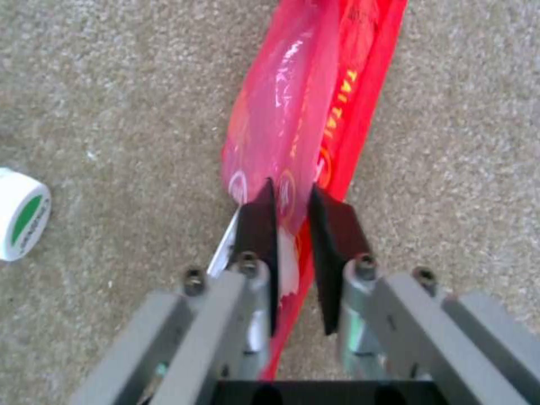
Input: depth of the carpet at x=112, y=85
Output: 0.161m.
Input: Estimate the distance from the camera to pixel x=116, y=269.
Output: 0.164m.
